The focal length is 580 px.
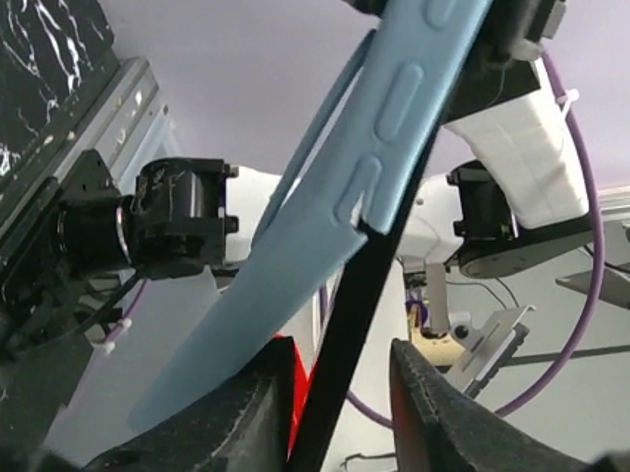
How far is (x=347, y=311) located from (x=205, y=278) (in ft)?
2.31

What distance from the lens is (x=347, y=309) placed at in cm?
11.2

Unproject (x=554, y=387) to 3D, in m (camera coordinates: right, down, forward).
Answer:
(1.200, 0.757, 2.785)

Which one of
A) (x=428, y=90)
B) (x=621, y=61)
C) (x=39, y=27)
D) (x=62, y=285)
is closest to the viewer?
(x=428, y=90)

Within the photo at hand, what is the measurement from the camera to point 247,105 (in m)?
0.74

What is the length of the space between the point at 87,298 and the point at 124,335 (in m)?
0.08

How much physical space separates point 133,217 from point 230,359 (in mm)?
382

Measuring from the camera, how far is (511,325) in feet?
2.54

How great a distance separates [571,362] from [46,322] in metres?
2.92

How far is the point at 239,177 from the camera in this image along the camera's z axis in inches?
18.25

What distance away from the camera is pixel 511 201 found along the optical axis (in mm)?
419

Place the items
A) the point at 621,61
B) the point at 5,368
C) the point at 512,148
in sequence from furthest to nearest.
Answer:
the point at 621,61 → the point at 5,368 → the point at 512,148

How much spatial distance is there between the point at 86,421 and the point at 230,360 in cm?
43.6

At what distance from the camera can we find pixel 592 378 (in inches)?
109.40

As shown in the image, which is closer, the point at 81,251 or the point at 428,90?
the point at 428,90

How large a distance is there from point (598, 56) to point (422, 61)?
67.7 cm

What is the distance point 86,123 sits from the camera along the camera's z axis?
1.878ft

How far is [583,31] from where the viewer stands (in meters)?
0.63

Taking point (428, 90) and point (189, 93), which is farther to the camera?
point (189, 93)

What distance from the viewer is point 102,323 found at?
1.747 ft

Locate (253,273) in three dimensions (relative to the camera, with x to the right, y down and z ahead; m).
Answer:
(-0.011, 0.007, 0.100)

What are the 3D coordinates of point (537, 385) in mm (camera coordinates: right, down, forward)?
(155, 104, 388)
